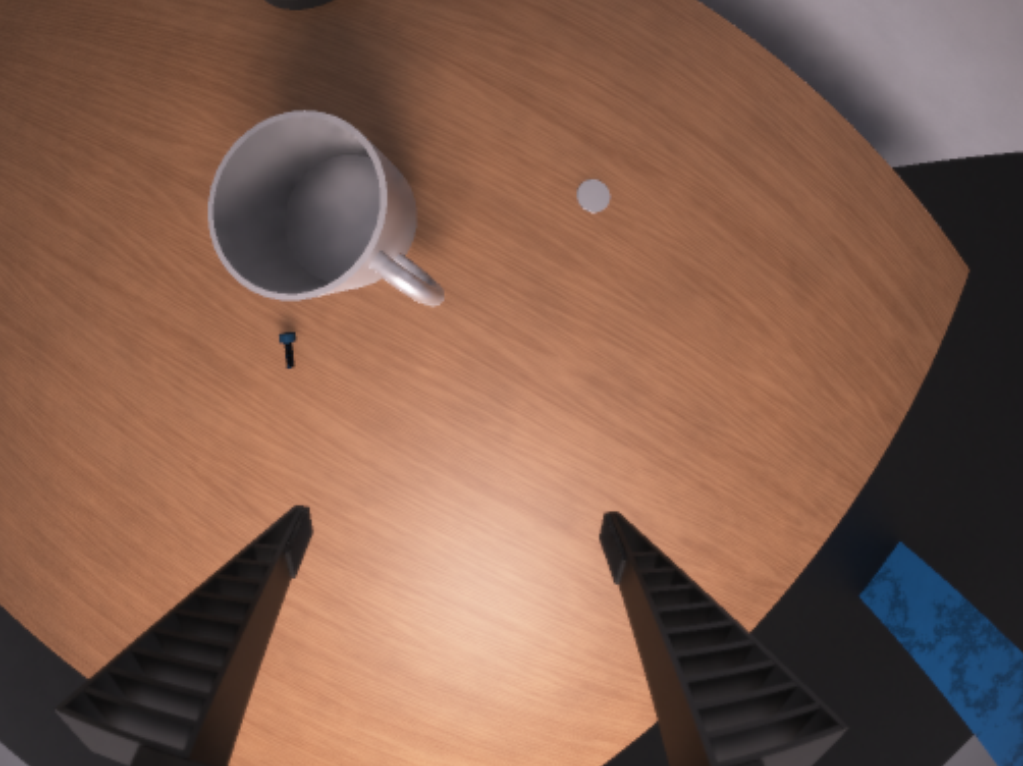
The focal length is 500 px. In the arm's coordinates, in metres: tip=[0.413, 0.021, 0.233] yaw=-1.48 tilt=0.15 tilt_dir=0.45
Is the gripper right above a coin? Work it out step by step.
Coin: pixel (594, 196)
Spot straight below the gripper: (473, 385)
Error right in the image ≈ 0.072 m
Error up in the image ≈ 0.121 m
Image right, in the arm's axes = (cos(yaw), sin(yaw)) = (cos(-1.48), sin(-1.48)) = (0.091, -0.996)
Image up, in the arm's axes = (-sin(yaw), cos(yaw)) = (0.996, 0.091)
Move = error right · image right + error up · image up = 0.072 · (0.091, -0.996) + 0.121 · (0.996, 0.091) = (0.127, -0.061) m
Goal = tip + move = (0.413, 0.021) + (0.127, -0.061) = (0.540, -0.040) m
Distance to move = √(0.127² + (-0.061)²) = 0.141 m
Lined up (within 0.02 m)? 0.141 ≥ 0.02, so no
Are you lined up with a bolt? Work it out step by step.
Bolt: pixel (288, 347)
Spot straight below the gripper: (473, 385)
Error right in the image ≈ -0.119 m
Error up in the image ≈ 0.024 m
Image right, in the arm's axes = (cos(yaw), sin(yaw)) = (cos(-1.48), sin(-1.48)) = (0.091, -0.996)
Image up, in the arm's axes = (-sin(yaw), cos(yaw)) = (0.996, 0.091)
Move = error right · image right + error up · image up = -0.119 · (0.091, -0.996) + 0.024 · (0.996, 0.091) = (0.013, 0.121) m
Goal = tip + move = (0.413, 0.021) + (0.013, 0.121) = (0.426, 0.142) m
Distance to move = √(0.013² + 0.121²) = 0.122 m
Lined up (within 0.02 m)? 0.122 ≥ 0.02, so no
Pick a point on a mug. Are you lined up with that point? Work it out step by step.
Mug: pixel (314, 212)
Spot straight below the gripper: (473, 385)
Error right in the image ≈ -0.100 m
Error up in the image ≈ 0.111 m
Image right, in the arm's axes = (cos(yaw), sin(yaw)) = (cos(-1.48), sin(-1.48)) = (0.091, -0.996)
Image up, in the arm's axes = (-sin(yaw), cos(yaw)) = (0.996, 0.091)
Move = error right · image right + error up · image up = -0.100 · (0.091, -0.996) + 0.111 · (0.996, 0.091) = (0.101, 0.110) m
Goal = tip + move = (0.413, 0.021) + (0.101, 0.110) = (0.514, 0.131) m
Distance to move = √(0.101² + 0.110²) = 0.149 m
Lined up (within 0.02 m)? 0.149 ≥ 0.02, so no
